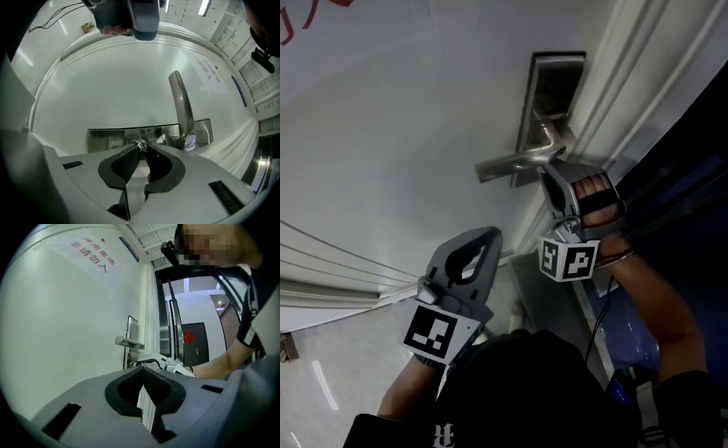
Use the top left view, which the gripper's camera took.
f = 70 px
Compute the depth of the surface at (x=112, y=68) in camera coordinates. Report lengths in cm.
Its depth is about 20.7 cm.
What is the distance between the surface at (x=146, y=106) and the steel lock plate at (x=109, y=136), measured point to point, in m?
Roughly 0.110 m in a straight line.
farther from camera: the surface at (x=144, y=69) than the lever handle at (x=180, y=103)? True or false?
true
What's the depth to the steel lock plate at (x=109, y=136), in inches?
I'd say 5.3 in.
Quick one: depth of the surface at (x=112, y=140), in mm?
I'd say 131 mm.
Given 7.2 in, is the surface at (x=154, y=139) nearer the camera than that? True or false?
true
